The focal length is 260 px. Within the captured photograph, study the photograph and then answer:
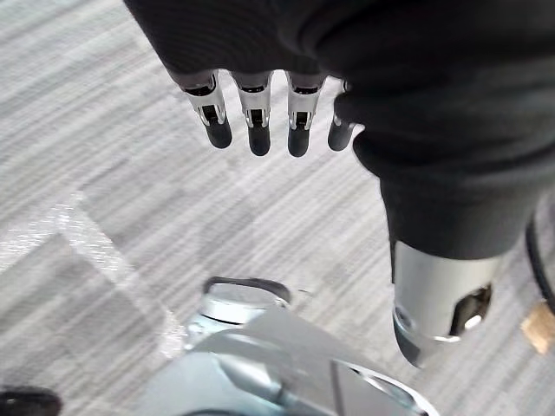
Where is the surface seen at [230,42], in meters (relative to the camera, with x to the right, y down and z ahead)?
(-0.016, -0.050, 0.075)

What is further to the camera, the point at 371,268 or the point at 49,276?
the point at 371,268

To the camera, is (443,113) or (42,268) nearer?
(443,113)

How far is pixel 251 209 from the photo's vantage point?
0.595 metres

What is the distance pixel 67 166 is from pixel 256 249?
0.424 m

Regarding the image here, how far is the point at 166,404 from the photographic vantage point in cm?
18.4

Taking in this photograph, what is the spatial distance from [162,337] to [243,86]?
0.552 m

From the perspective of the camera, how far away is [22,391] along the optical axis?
1.550 feet

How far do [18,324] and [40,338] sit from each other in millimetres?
47

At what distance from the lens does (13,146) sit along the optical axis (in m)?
0.530

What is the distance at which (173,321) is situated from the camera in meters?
0.535

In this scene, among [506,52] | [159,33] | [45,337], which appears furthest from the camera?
[45,337]

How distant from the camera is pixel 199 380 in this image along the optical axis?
0.184 metres

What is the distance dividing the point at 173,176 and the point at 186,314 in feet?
0.965

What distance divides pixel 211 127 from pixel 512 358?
94.5 centimetres

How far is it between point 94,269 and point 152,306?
0.440ft

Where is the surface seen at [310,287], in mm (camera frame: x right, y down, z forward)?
(57, 164, 605)

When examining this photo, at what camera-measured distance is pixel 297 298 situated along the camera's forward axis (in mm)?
596

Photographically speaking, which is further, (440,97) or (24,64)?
(24,64)

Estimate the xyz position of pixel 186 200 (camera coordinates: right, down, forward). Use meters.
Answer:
(-0.214, -0.033, 0.573)

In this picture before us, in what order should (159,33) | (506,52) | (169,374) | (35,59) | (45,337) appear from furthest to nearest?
(35,59), (45,337), (169,374), (159,33), (506,52)

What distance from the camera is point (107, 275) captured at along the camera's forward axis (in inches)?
20.60

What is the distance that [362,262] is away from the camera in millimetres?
638
